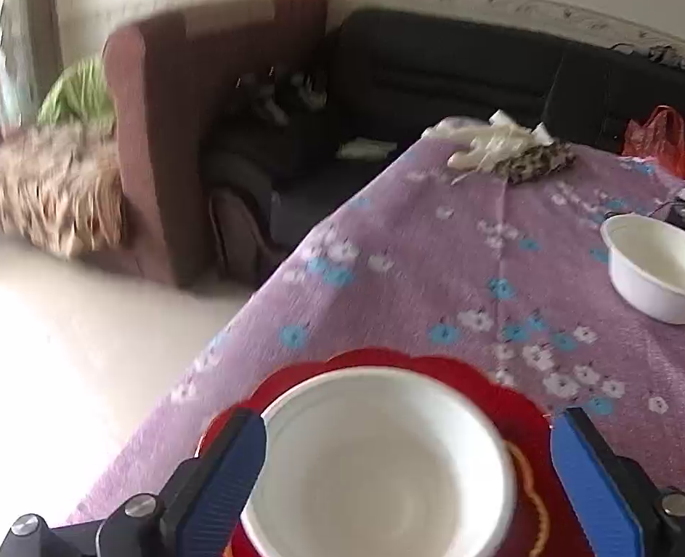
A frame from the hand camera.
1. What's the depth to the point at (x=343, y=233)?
426 millimeters
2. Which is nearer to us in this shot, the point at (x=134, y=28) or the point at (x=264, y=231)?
the point at (x=134, y=28)
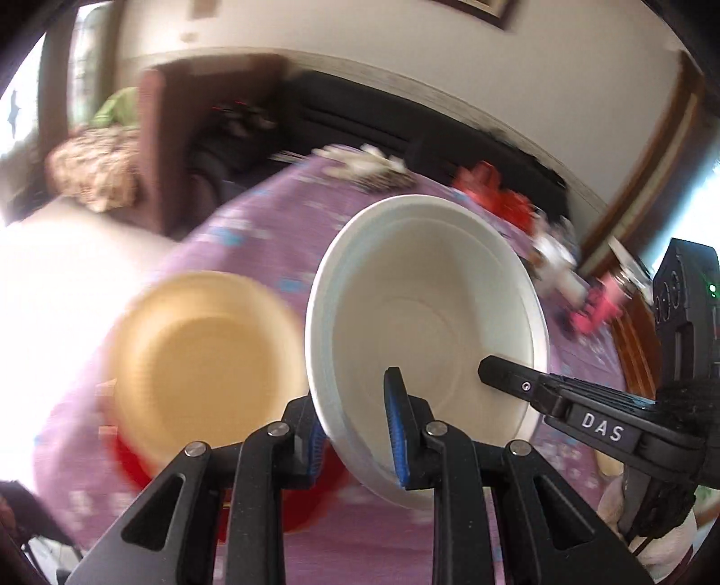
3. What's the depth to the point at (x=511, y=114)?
1173 millimeters
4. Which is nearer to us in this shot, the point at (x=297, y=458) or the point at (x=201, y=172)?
the point at (x=297, y=458)
